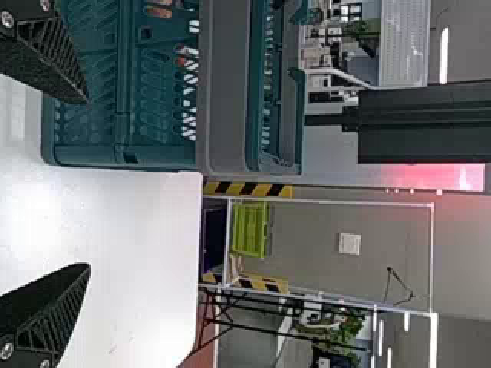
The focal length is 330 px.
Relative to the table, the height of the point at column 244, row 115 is 228 mm.
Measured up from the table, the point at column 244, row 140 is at 229 mm.
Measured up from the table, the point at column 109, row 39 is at 79 mm.
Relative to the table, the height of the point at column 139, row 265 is 0 mm.
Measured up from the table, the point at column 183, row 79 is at 160 mm.
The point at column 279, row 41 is 190 mm above the table.
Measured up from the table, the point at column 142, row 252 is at 0 mm.
